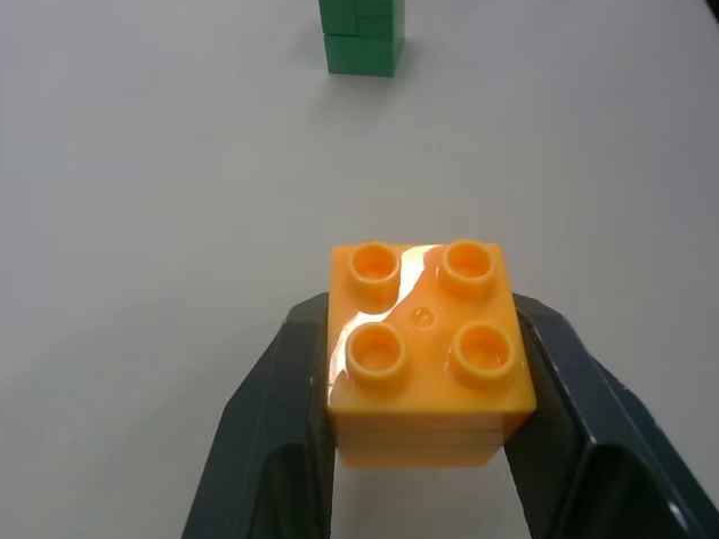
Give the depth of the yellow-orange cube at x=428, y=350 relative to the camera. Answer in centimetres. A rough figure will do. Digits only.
7
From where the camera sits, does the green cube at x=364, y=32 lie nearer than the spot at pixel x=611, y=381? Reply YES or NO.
NO
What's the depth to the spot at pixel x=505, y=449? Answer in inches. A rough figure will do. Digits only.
3
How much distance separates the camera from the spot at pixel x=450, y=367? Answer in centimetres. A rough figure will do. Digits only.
7
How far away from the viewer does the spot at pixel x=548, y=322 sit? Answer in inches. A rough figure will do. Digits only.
3
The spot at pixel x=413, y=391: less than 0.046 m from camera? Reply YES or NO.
NO
